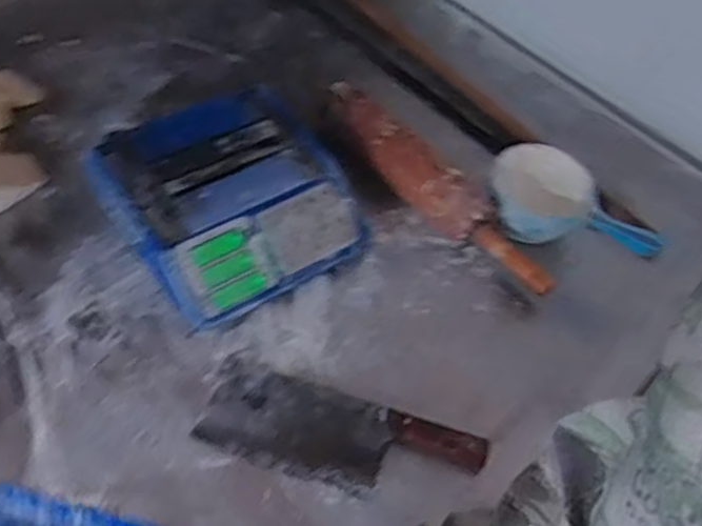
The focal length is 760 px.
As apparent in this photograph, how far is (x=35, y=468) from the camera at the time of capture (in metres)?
0.773

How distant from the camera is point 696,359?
308mm

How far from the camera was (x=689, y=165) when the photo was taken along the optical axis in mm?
1120

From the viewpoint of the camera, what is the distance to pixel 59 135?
1016 mm

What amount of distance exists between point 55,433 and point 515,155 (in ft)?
2.111

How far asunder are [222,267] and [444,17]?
0.588 metres

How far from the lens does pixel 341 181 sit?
953 mm

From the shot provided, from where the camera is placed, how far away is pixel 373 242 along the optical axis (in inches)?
38.70

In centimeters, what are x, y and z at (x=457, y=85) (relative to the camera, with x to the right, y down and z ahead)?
(15.4, -25.8, 111.2)

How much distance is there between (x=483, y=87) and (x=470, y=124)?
58 millimetres

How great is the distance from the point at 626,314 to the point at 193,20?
75.8cm

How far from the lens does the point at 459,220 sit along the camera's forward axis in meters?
0.973

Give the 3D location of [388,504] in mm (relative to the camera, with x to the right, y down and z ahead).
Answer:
(39, 253, 797)

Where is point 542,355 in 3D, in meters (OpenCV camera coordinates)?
(0.229, 0.110, 0.921)

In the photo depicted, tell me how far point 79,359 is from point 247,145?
0.325 meters

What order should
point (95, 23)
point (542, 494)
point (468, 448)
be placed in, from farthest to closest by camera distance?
point (95, 23)
point (468, 448)
point (542, 494)

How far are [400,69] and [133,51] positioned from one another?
0.392 metres

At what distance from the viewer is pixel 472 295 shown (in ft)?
3.177

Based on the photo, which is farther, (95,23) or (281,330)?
(95,23)

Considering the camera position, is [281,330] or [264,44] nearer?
[281,330]

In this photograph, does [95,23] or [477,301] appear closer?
[477,301]

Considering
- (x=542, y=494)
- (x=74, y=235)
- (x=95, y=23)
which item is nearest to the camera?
(x=542, y=494)

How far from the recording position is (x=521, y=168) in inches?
38.72
